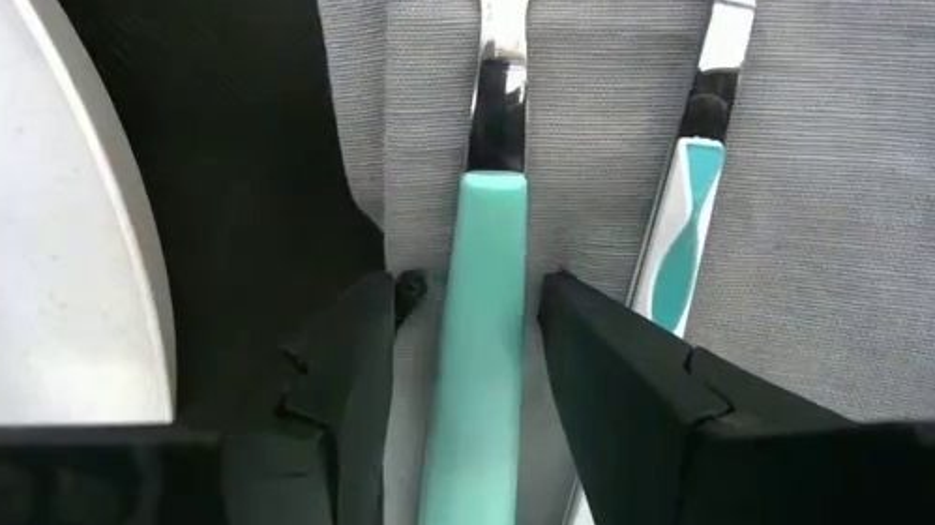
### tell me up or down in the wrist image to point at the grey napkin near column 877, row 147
Up.

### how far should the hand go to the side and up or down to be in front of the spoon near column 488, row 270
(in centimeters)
0.0 cm right; 1.0 cm up.

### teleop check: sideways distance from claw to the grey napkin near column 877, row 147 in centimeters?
6.2 cm right.

